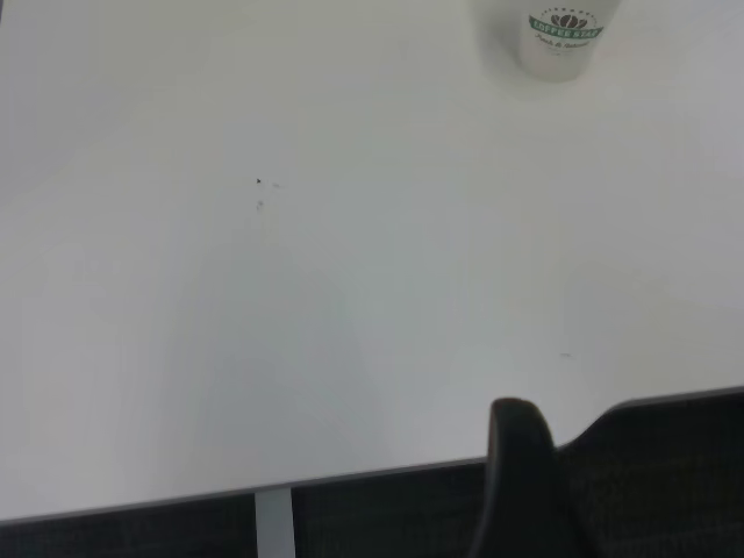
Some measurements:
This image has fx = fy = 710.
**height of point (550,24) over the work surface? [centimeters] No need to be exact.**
around 6 cm

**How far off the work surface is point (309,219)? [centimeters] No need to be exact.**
around 0 cm

